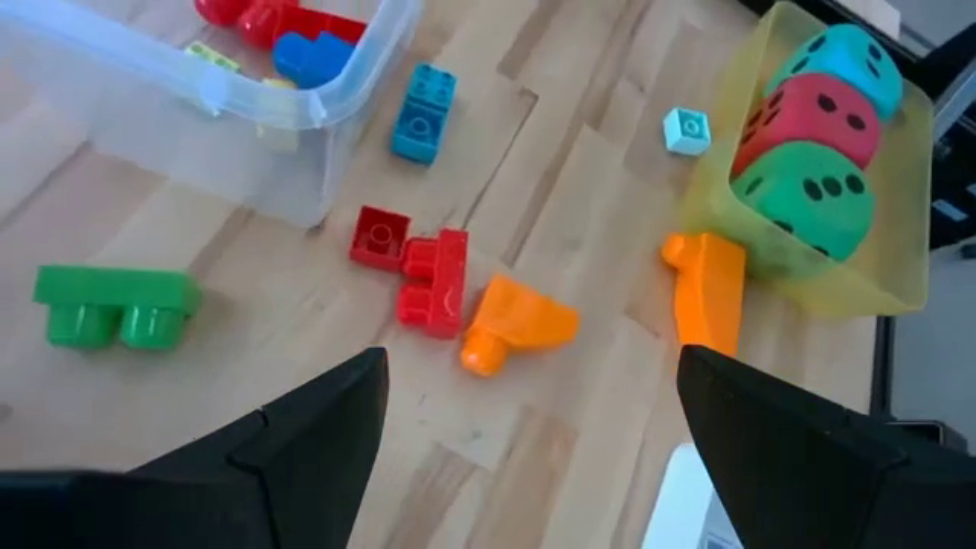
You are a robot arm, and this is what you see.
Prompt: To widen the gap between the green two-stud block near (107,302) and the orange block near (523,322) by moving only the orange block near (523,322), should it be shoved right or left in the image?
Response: right

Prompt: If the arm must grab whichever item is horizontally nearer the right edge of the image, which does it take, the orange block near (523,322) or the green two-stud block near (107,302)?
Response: the orange block

